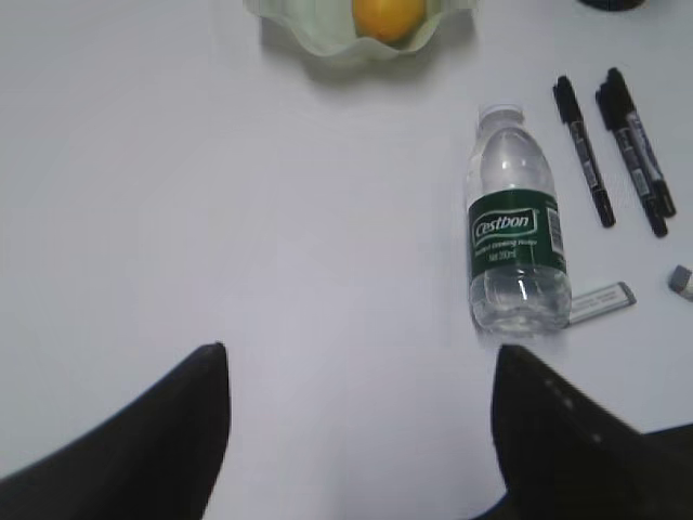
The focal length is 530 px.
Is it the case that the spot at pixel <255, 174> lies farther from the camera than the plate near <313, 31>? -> No
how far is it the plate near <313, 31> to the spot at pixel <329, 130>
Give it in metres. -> 0.114 m
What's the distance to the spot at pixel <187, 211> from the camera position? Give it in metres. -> 0.410 m
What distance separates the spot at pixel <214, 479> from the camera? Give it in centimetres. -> 11.2 cm
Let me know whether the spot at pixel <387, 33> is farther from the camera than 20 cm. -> Yes
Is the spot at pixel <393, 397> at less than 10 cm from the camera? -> No
